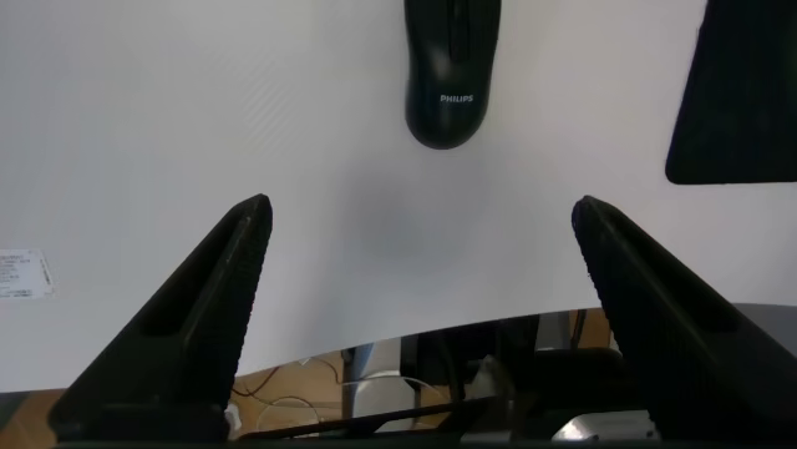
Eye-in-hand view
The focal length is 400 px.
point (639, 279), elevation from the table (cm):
21.7
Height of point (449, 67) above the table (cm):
3.4
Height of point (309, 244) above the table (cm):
0.0
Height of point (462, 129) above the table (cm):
2.5
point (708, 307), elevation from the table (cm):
22.7
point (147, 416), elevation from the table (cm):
23.7
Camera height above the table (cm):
28.8
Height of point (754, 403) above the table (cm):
24.6
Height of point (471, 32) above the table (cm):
3.4
